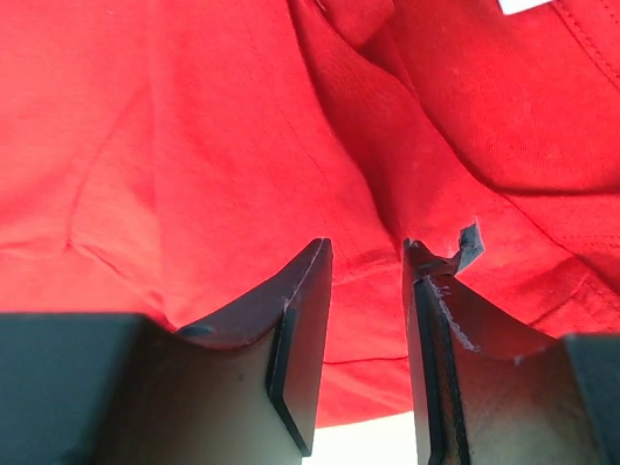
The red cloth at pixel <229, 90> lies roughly 0.070 meters from the fingertips.
